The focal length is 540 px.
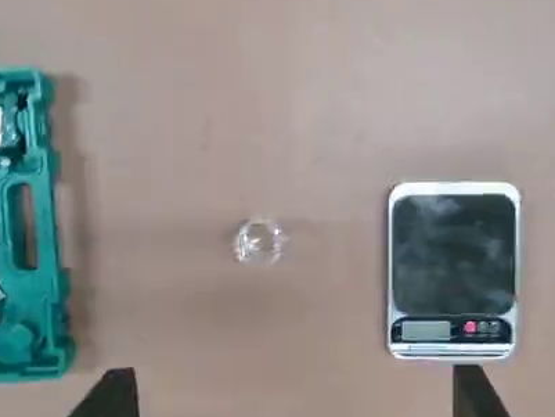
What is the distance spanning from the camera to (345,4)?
593mm

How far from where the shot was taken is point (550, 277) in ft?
1.978

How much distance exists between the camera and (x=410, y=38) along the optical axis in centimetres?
58.9

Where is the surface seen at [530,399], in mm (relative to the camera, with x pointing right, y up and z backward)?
(302, -229, -623)

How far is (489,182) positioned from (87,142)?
0.469m

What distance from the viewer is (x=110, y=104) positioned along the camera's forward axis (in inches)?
25.08

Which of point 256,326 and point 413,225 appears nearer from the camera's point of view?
point 413,225

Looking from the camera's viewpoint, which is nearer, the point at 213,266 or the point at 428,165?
the point at 428,165

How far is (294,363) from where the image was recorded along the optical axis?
0.650 meters

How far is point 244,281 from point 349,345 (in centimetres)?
14.6

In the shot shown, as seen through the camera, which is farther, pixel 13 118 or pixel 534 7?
pixel 13 118

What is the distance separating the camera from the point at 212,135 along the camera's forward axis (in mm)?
628

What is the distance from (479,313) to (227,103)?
37.5cm

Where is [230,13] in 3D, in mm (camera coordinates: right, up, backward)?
(-53, 223, -608)

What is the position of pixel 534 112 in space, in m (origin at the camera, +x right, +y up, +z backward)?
(0.295, 0.109, -0.583)

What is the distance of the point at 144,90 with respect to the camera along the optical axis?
0.631m

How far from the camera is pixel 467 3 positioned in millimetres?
577

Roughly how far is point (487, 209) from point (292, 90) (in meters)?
0.258

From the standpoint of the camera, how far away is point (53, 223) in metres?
0.624

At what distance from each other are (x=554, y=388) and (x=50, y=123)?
67.0cm

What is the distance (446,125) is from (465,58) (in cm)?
7.9
